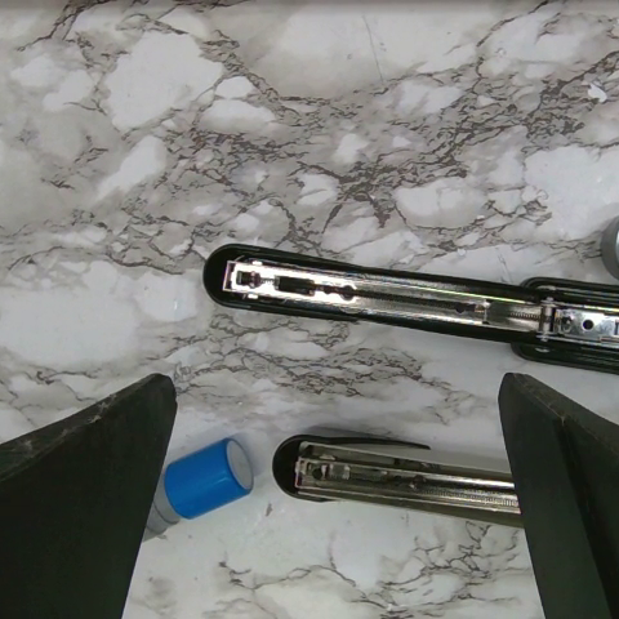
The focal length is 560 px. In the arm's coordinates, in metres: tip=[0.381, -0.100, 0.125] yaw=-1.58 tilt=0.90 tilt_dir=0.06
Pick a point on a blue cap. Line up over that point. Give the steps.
Blue cap: pixel (206, 477)
Going straight down, the gripper lands at: (368, 362)
Offset right in the image: about -0.069 m
Offset up in the image: about -0.049 m
Image right, in the arm's axes = (cos(yaw), sin(yaw)) = (cos(-1.58), sin(-1.58)) = (-0.009, -1.000)
Image up, in the arm's axes = (-sin(yaw), cos(yaw)) = (1.000, -0.009)
Move = offset right * image right + offset up * image up = -0.069 * (-0.009, -1.000) + (-0.049) * (1.000, -0.009) = (-0.048, 0.069) m
Goal = tip + move = (0.381, -0.100) + (-0.048, 0.069) = (0.333, -0.031) m
Distance to move = sqrt((-0.048)^2 + 0.069^2) = 0.084 m
Lined up already (within 0.02 m)? 0.084 >= 0.02, so no
